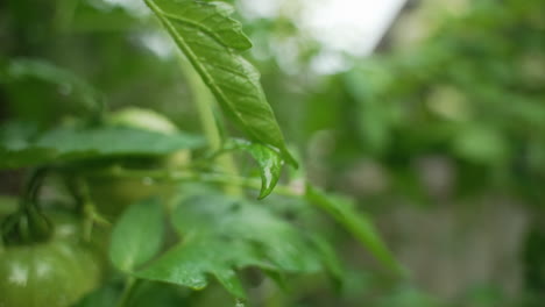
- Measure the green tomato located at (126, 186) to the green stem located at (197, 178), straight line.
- 5.4cm.
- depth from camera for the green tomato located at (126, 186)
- 39.8cm.
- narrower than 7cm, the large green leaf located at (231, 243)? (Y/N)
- Y.
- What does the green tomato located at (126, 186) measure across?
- 6.0cm.
